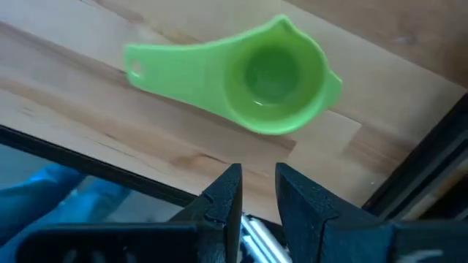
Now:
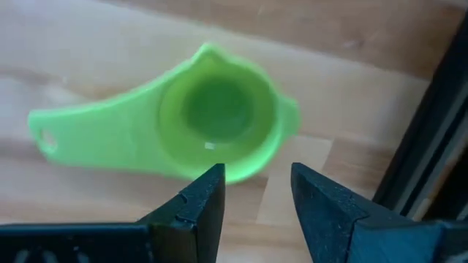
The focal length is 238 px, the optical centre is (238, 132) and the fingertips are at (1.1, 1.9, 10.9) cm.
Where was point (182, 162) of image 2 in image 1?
[236, 110]
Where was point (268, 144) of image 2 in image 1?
[304, 112]
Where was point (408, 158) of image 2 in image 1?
[425, 155]
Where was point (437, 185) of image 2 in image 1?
[445, 185]
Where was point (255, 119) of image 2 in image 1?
[299, 88]
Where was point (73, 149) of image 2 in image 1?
[156, 79]
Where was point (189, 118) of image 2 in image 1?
[246, 75]
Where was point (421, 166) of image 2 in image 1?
[434, 165]
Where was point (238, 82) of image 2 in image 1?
[296, 53]
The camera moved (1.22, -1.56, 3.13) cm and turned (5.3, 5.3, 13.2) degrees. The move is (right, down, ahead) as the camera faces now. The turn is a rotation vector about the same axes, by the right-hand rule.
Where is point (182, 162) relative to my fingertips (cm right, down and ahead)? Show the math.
Same point in image 1: (236, 110)
Lens distortion: small
With the camera's turn undone = (236, 110) rotated by (-5.3, -5.3, -13.2) degrees = (212, 135)
Disparity in x = 212 − 182 = 30 px
Pixels from centre = 212 − 238 = -26 px
Depth = (focal length × move right − pixels from centre × move ahead) / disparity = (238 × 1.22 − (-26) × 3.13) / 30 = (290.36 − (-81.38)) / 30 = 371.74 / 30 = 12.4 cm
Right of the camera = (x − centre x) × depth / focal length = (182 − 238) × 12.4 / 238 = -2.9 cm
Down from the camera = (y − centre y) × depth / focal length = (162 − 132) × 12.4 / 238 = 1.6 cm
Offset = (right, down, depth) − fingertips = (-2.9, 1.6, 12.4) − (1.1, 1.9, 10.9) = (-4.0, -0.3, 1.5) cm
If I closed now, would that point be between the fingertips? maybe
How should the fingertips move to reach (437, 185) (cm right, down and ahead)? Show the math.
Same point in image 1: (445, 185)
Lens distortion: small
With the camera's turn undone = (445, 185) rotated by (-5.3, -5.3, -13.2) degrees = (420, 160)
Disparity in y = 160 − 185 = -25 px
Pixels from centre = 160 − 132 = 28 px
Depth = (focal length × move down − pixels from centre × move ahead) / disparity = (238 × (-1.56) − 28 × 3.13) / (-25) = (-371.28 − 87.64) / (-25) = -458.92 / (-25) = 18.4 cm
Right of the camera ≈ 15.6 cm
Down from the camera ≈ 4.1 cm
Offset = (right, down, depth) − fingertips = (15.6, 4.1, 18.4) − (1.1, 1.9, 10.9) = (14.5, 2.2, 7.5) cm
If I closed now, would that point be between the fingertips? no
